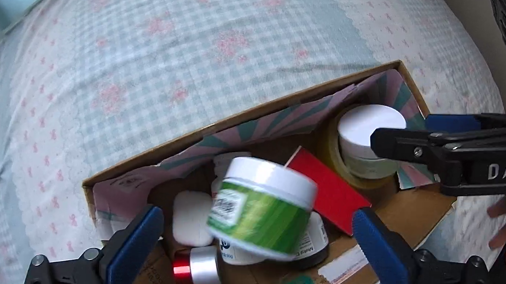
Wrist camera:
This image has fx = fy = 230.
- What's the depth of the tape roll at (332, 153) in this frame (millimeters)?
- Maybe 212 millimeters.
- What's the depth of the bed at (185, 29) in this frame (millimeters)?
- Maybe 256 millimeters.
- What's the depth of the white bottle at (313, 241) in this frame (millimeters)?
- Maybe 182 millimeters.
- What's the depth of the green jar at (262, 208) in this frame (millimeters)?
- Maybe 145 millimeters.
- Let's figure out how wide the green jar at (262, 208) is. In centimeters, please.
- Looks like 7.1 centimeters.
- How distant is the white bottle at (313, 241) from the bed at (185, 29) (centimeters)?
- Around 28.5 centimeters.
